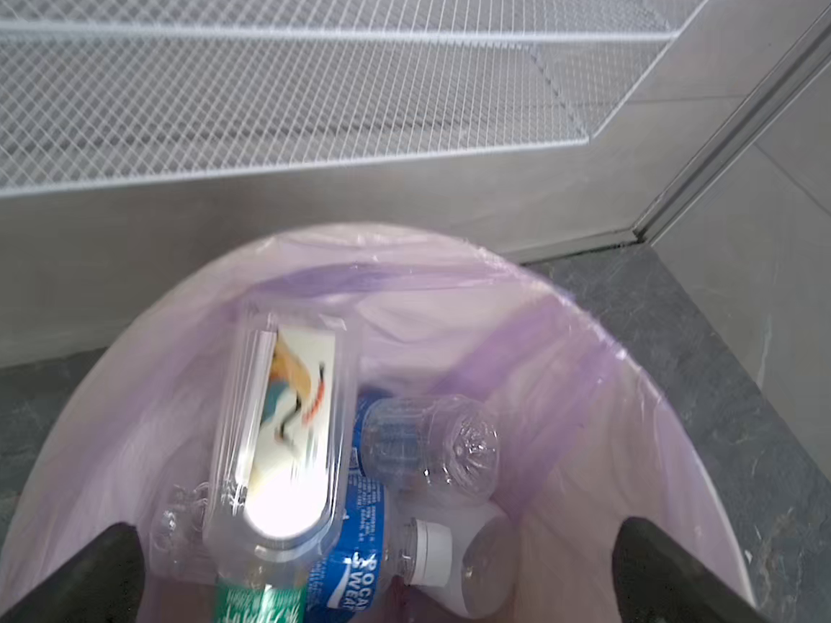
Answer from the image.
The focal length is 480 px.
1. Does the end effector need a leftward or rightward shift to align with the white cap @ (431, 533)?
right
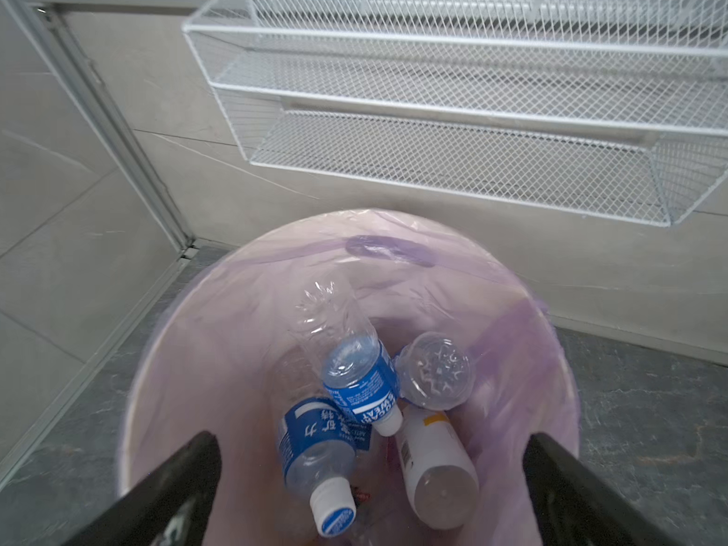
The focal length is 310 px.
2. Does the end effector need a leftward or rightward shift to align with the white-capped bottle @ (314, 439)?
left
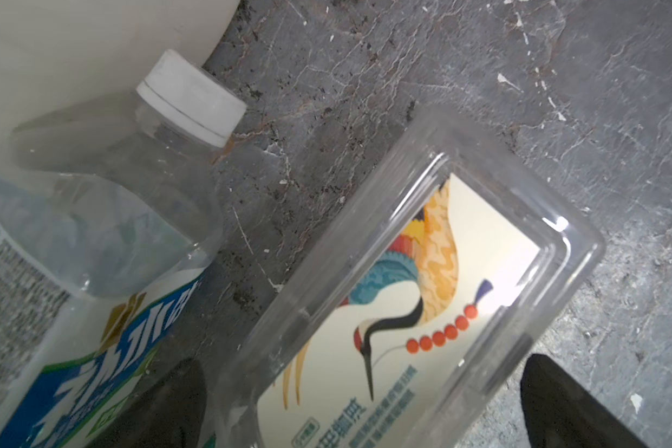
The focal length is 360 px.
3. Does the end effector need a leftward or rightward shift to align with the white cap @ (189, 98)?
left
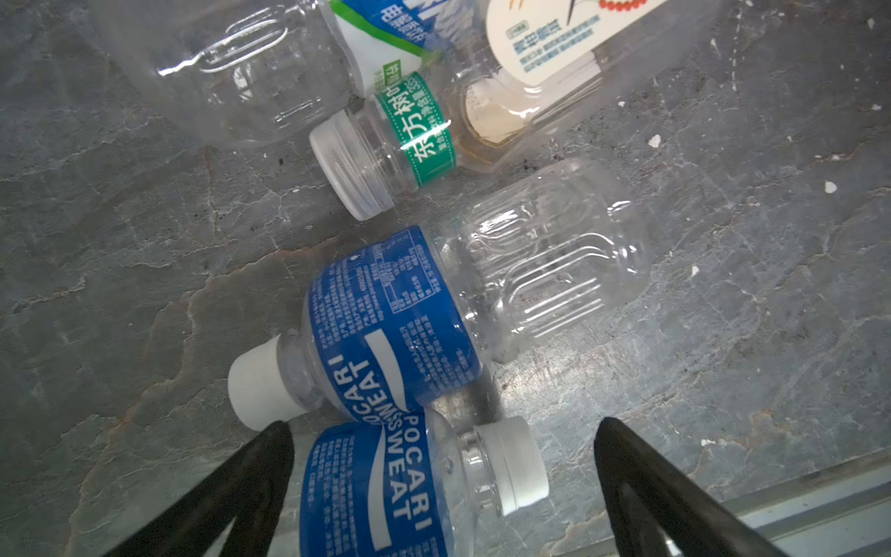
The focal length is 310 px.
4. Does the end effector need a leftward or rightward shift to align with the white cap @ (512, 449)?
right
